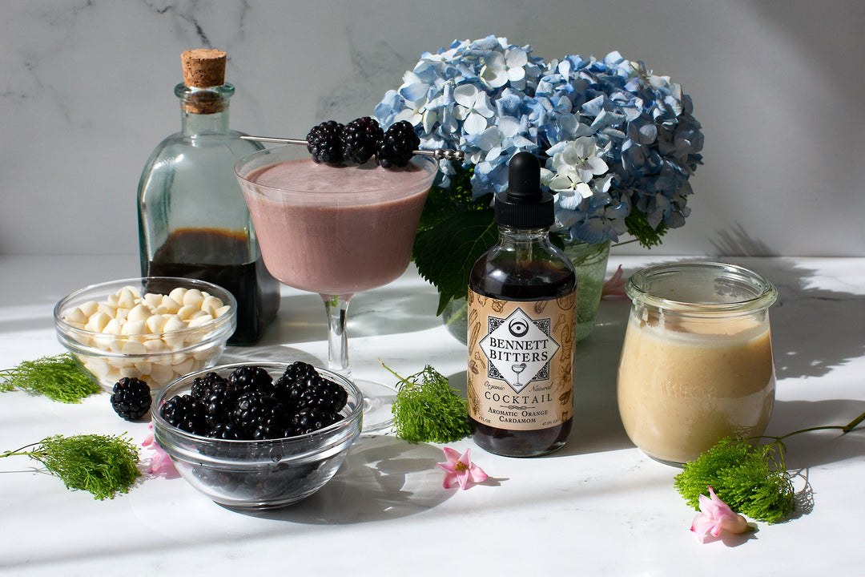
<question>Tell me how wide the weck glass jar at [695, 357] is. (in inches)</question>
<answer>2.6 inches</answer>
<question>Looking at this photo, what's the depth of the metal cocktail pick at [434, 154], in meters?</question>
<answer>0.674 meters</answer>
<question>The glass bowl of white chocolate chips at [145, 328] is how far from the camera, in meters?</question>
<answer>0.695 meters</answer>
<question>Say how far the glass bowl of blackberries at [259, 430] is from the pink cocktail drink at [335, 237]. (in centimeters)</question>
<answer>10.7 centimeters</answer>
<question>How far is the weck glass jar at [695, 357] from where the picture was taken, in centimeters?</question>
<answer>60.3 centimeters</answer>
